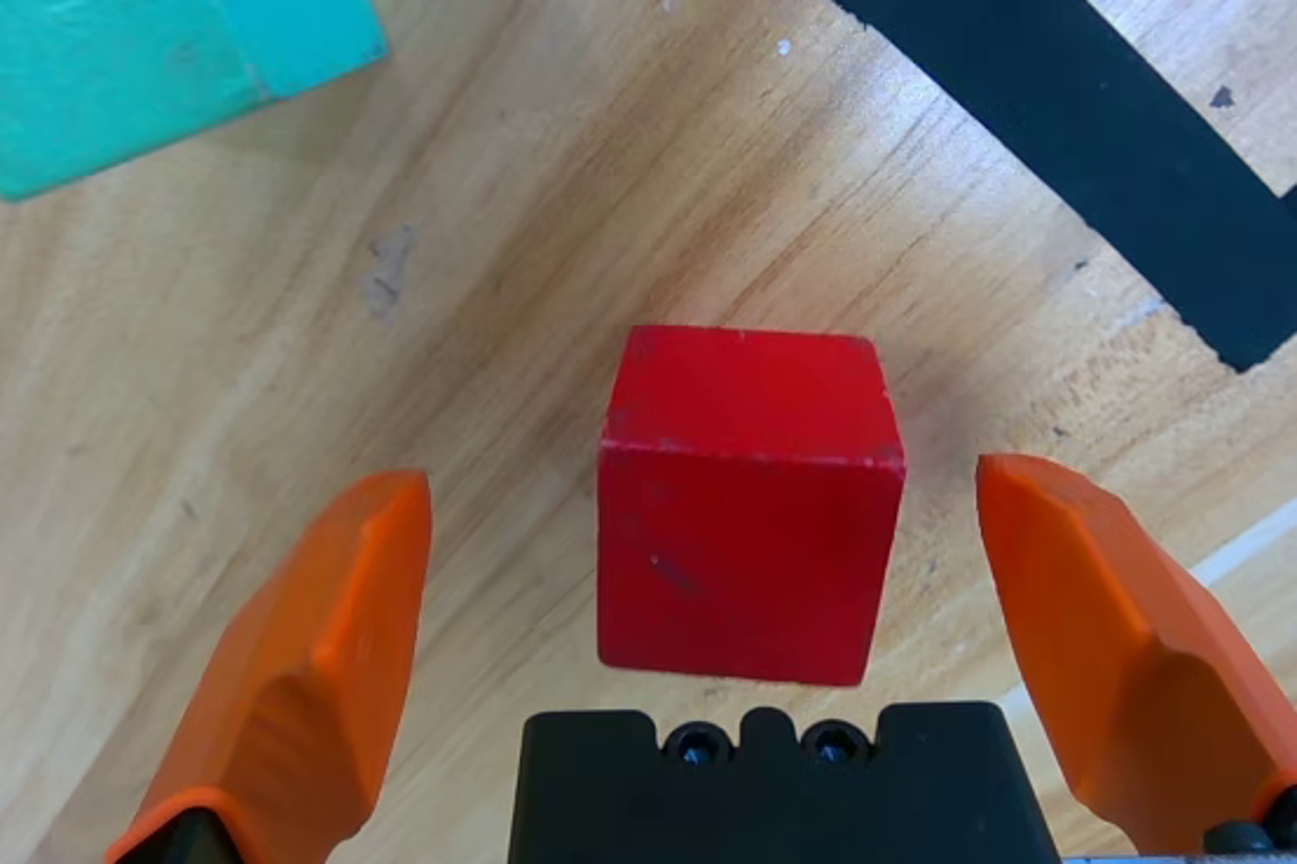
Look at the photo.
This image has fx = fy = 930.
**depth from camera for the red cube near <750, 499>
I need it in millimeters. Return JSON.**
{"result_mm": 121}

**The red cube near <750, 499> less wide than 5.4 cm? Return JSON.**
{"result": true}

